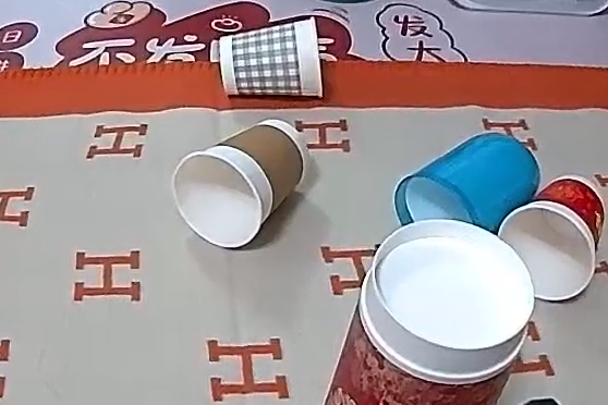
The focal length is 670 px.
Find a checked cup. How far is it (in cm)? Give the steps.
Position in the image: (271, 60)
Opposite edges: (220, 70), (321, 56)
Size in the image = √((321 − 220)² + (70 − 56)²) = 102 px
Real size ≈ 9.1 cm
Depth = focal length × real size / size in the image = 670 × 9.1 / 102 = 59.8 cm
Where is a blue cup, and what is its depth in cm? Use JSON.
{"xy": [467, 180], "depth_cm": 44.3}
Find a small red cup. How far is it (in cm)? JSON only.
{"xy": [555, 229], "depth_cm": 41.6}
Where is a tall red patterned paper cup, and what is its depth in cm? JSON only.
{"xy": [408, 403], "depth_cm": 24.1}
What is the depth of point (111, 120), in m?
0.603
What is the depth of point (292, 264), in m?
0.473
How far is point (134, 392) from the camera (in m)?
0.402
